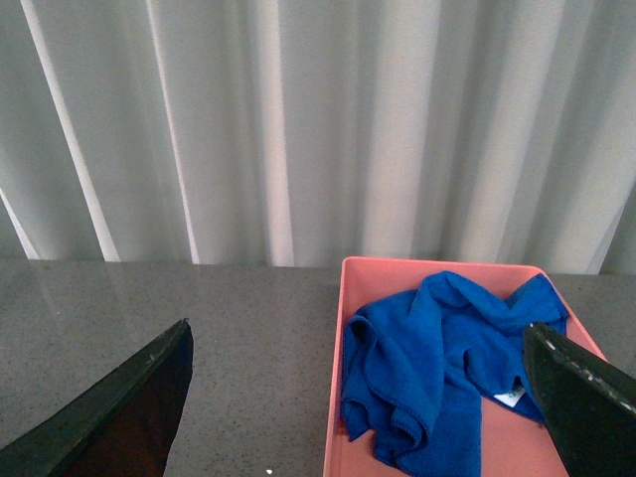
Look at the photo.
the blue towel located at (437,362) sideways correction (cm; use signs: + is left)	-11.7
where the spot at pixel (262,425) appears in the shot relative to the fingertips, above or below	below
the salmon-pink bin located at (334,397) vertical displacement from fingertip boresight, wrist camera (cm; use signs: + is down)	20.1
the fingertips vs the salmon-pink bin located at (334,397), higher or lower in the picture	higher
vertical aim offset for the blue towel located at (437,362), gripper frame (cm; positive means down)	24.6
